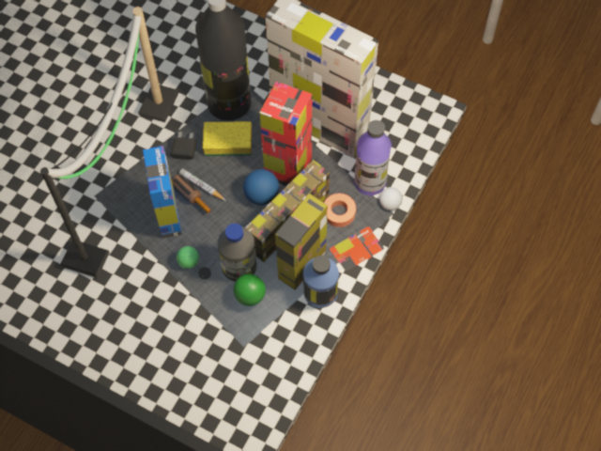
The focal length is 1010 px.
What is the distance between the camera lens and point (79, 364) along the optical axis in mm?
1739

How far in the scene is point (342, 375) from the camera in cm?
238.0

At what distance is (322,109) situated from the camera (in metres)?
1.84

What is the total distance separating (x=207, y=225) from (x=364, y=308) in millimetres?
711

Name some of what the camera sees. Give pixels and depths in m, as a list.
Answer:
- bottle (320, 282): 1.701 m

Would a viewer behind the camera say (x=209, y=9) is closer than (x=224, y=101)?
Yes

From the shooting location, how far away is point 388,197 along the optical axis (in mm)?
1838

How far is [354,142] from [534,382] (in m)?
0.85

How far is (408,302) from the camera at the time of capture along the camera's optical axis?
2.46 m

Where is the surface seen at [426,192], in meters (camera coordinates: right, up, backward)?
(0.327, 0.086, -2.603)

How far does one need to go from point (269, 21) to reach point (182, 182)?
1.161 ft

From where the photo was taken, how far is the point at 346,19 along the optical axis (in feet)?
9.38

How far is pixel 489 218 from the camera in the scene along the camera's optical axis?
256.7 cm

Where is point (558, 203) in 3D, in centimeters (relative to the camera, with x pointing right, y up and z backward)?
(66.2, 5.7, -258.6)

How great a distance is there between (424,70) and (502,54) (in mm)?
227

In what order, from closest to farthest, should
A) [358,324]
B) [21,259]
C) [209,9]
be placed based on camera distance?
[209,9]
[21,259]
[358,324]

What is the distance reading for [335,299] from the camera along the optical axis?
1786mm

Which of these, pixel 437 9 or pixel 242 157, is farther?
pixel 437 9
